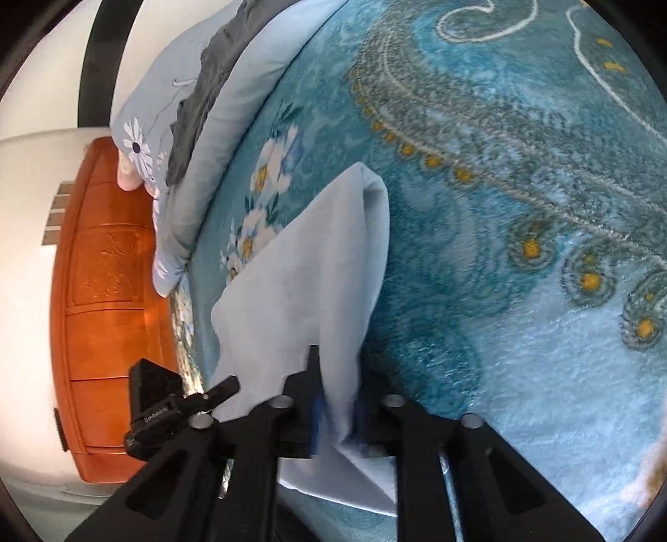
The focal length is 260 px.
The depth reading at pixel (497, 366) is 7.0 cm.
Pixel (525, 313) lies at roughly 6.4 cm from the camera.
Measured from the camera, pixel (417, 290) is 9.6 cm away.
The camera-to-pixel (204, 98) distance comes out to 28.0 cm.
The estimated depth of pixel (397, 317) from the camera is 10.4 cm.
